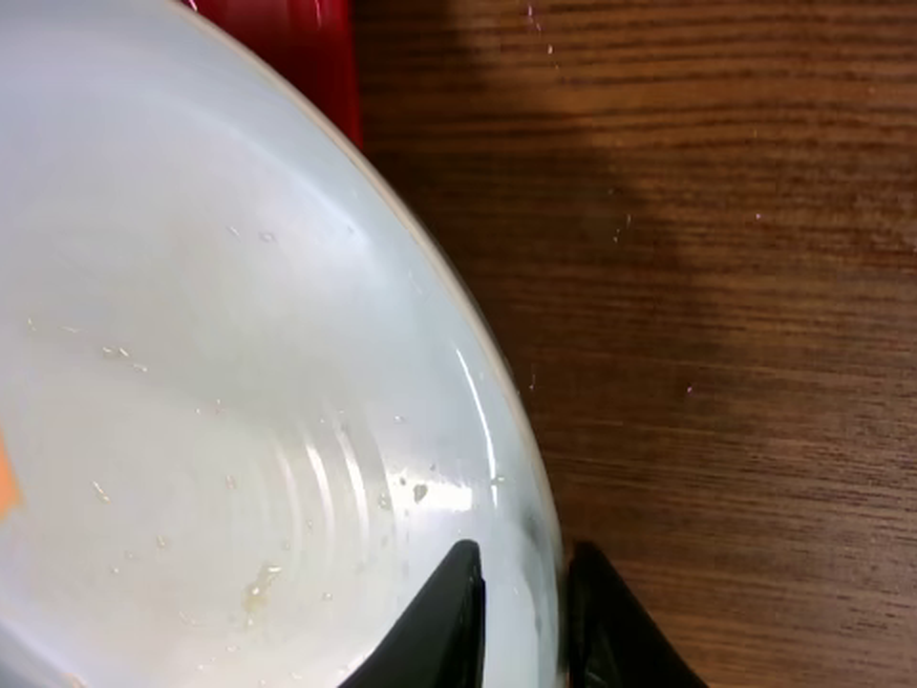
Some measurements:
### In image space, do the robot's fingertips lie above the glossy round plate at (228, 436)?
no

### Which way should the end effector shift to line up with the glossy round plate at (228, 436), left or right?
left

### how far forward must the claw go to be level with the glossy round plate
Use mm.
25

